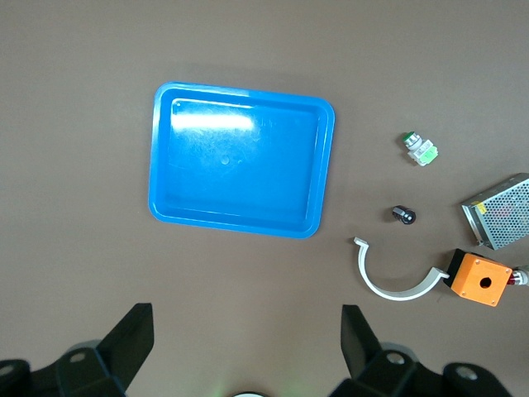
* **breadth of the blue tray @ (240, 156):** 13.2 in
